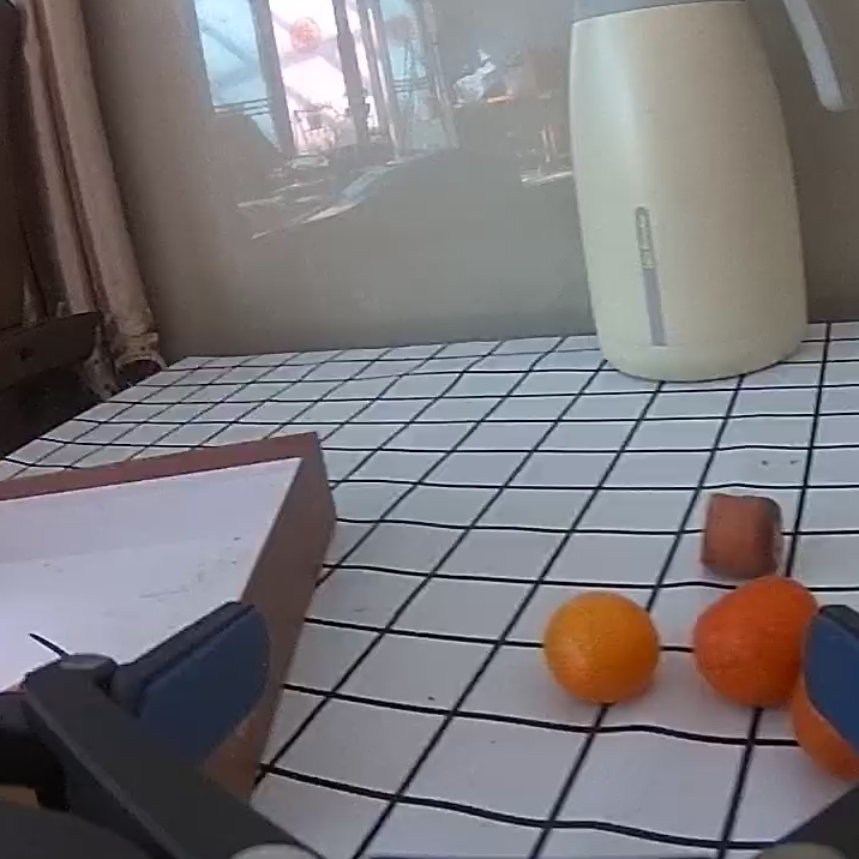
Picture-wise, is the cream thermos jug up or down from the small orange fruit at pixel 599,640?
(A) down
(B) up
B
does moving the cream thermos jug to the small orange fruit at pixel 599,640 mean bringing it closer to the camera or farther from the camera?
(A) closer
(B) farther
A
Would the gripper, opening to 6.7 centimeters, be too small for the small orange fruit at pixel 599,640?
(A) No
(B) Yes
A
